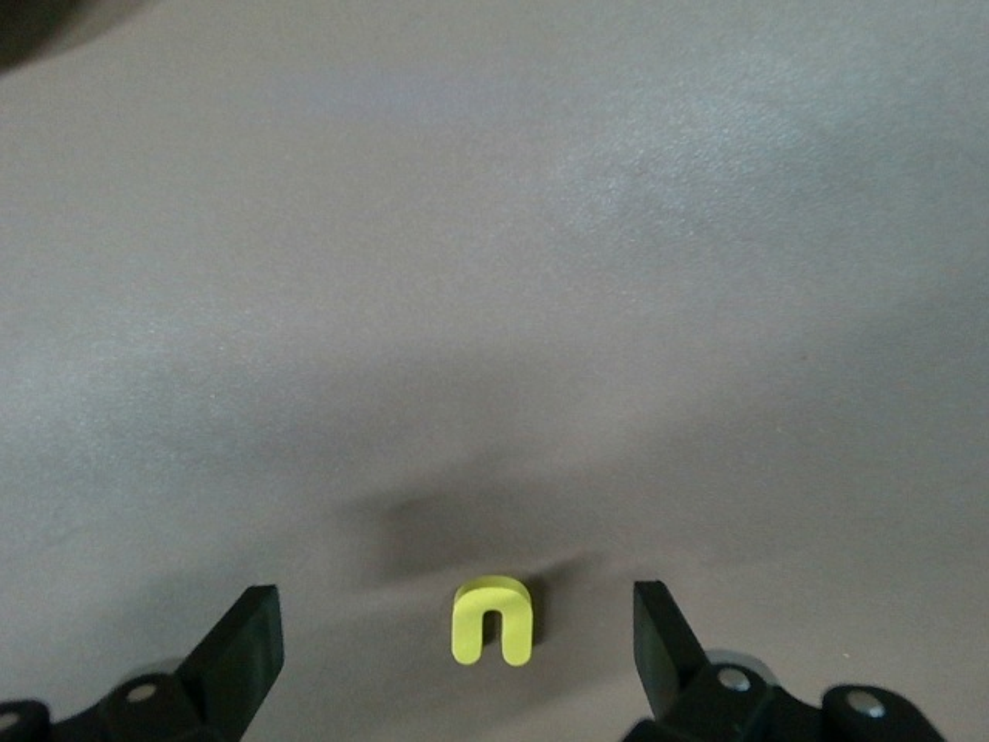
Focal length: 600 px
The along-axis distance from the fingertips to the small yellow letter works out to 0.7 cm.
Viewed through the wrist-mounted camera, the small yellow letter is displaced vertically from the gripper's boresight by 0.5 cm down.
Lining my fingers up with the small yellow letter takes a sideways move of 0.7 cm to the right.
